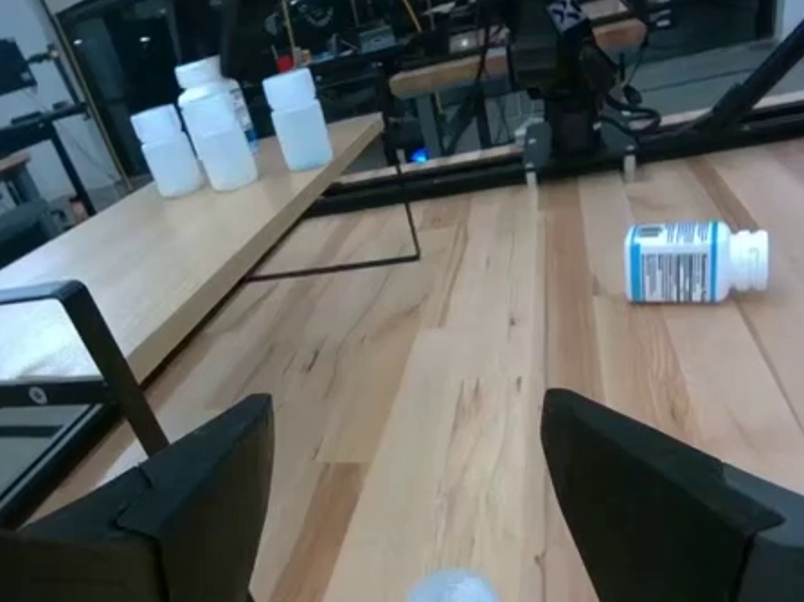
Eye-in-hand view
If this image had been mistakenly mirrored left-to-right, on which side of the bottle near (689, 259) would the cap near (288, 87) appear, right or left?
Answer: right
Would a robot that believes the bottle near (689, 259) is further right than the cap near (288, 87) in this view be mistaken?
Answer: no
